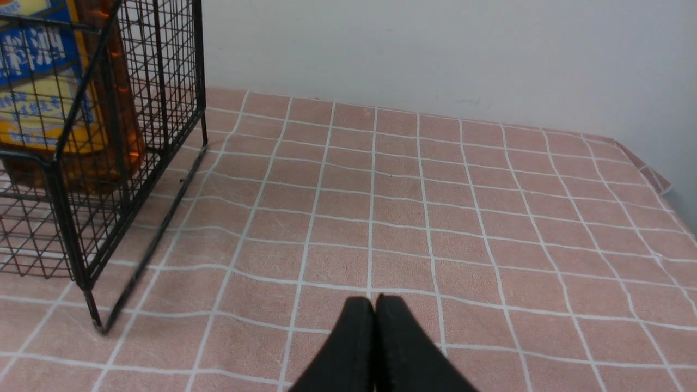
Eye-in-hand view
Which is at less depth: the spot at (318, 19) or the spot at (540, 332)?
The spot at (540, 332).
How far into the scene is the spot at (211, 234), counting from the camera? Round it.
39 centimeters.
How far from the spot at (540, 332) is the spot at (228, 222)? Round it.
25 centimeters.
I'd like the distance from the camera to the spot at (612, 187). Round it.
51 centimeters.
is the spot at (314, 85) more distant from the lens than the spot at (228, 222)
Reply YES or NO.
YES.
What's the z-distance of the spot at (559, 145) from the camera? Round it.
57 centimeters.
